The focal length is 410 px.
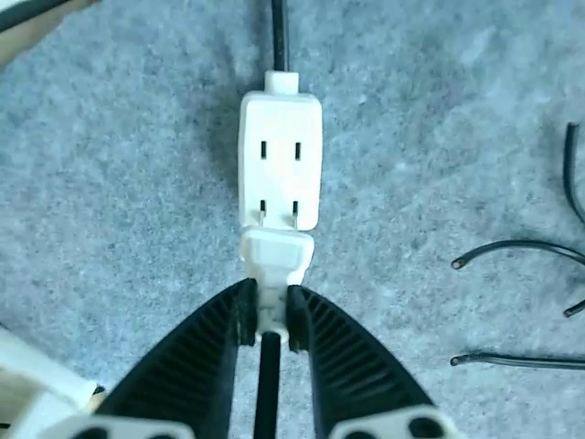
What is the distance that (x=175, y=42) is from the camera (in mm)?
145

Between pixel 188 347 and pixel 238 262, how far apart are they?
0.082 metres

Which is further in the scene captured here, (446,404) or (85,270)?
(446,404)

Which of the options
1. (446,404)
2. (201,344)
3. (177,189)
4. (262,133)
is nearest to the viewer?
(201,344)

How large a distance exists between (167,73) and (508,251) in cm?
15.9

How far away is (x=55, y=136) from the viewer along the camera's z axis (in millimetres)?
154

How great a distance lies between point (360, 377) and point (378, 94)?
106 millimetres

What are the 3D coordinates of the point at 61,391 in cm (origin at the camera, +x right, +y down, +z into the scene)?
(-10.5, 7.5, 18.0)

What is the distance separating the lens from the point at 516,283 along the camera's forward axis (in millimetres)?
192

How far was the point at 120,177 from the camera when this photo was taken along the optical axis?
0.531 ft

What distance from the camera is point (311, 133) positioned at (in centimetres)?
14.3

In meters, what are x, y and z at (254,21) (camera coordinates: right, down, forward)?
(-0.017, -0.069, 0.144)

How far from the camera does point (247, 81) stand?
151 millimetres

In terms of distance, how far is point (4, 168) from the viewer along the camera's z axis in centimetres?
15.7

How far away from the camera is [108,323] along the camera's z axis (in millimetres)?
186

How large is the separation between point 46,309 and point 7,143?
73mm

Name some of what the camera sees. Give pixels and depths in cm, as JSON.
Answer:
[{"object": "carpet", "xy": [110, 182], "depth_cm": 16.2}, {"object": "white two-prong plug", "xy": [274, 256], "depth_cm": 13.3}]

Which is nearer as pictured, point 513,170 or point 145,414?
point 145,414
